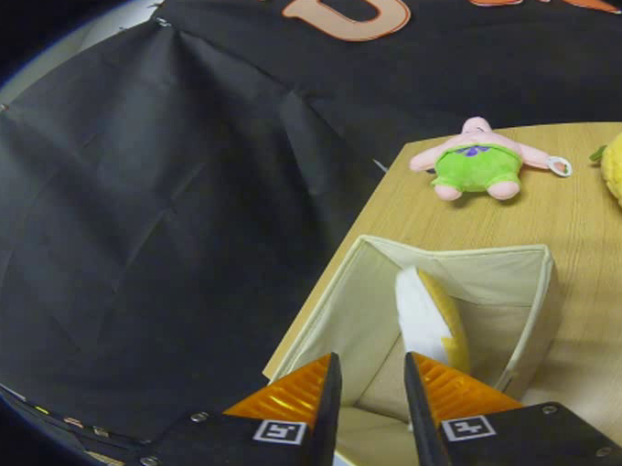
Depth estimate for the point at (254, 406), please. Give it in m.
0.090 m
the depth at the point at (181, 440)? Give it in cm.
6.3 cm
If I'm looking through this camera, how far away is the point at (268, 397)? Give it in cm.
9.7 cm
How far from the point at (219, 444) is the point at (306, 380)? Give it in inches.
2.0 in
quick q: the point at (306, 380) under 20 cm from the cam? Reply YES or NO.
YES
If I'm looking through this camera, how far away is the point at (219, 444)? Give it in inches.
2.5 in
